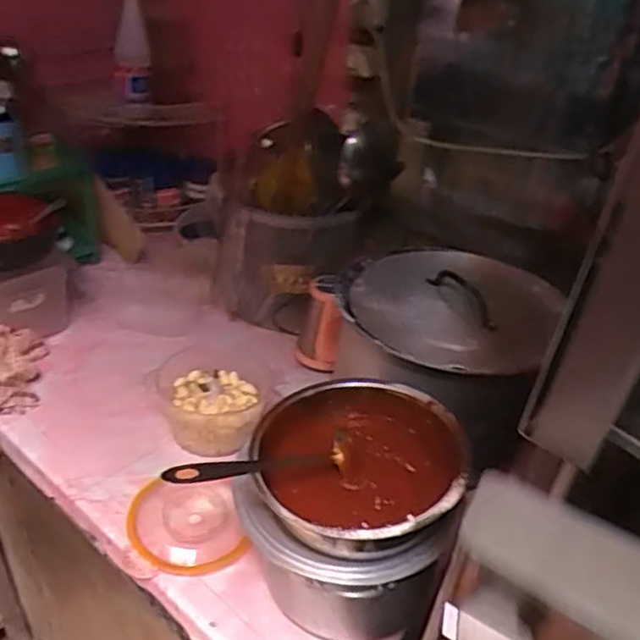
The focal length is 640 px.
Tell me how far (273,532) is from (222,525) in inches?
7.75

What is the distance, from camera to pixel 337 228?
115.3 centimetres

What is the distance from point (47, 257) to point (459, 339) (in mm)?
693

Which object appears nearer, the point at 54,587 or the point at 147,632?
the point at 147,632

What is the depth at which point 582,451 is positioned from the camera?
1.114 feet

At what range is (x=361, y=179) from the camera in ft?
3.553

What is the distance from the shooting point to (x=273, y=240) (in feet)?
3.817

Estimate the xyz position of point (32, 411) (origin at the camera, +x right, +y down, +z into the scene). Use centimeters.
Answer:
(-47.8, 15.3, 107.1)

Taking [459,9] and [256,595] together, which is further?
[459,9]

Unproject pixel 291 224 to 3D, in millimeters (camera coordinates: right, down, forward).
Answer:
(-50, -169, 1143)

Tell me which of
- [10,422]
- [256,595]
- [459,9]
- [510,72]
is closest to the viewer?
[256,595]

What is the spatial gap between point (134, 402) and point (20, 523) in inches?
15.82

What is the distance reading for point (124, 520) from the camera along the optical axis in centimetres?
90.2

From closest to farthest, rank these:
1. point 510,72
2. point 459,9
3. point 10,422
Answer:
point 10,422 < point 459,9 < point 510,72

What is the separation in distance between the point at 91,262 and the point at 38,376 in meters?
0.393

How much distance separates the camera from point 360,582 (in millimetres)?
679

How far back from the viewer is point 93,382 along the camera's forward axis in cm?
112.3

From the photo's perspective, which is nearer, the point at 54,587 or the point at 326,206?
the point at 326,206

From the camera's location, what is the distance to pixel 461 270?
101.1 centimetres

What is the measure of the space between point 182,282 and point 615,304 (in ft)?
3.752

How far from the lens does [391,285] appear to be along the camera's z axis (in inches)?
39.80

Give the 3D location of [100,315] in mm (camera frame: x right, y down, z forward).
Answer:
(-449, -10, 1316)

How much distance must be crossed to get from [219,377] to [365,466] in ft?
1.201
